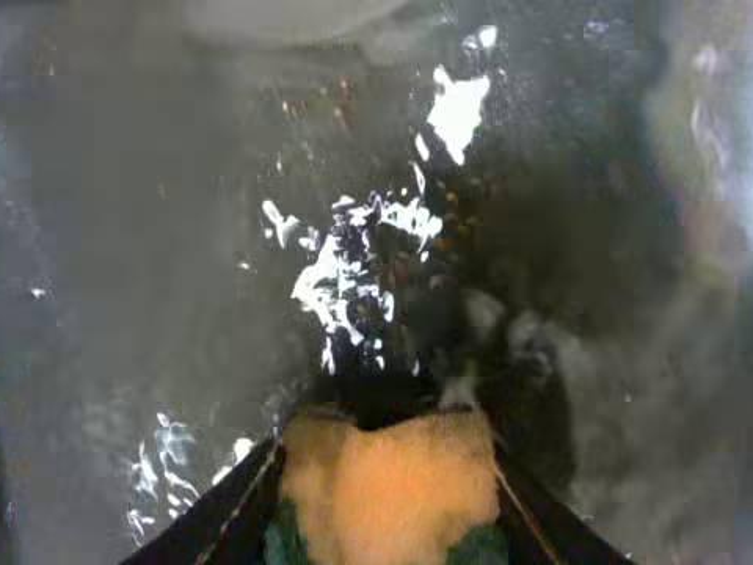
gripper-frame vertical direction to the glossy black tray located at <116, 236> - up
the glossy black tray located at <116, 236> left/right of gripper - left
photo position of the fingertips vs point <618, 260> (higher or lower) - lower
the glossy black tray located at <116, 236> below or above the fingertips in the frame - above
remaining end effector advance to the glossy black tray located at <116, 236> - 2.4 centimetres
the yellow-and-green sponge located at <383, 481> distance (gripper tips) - 1.6 centimetres
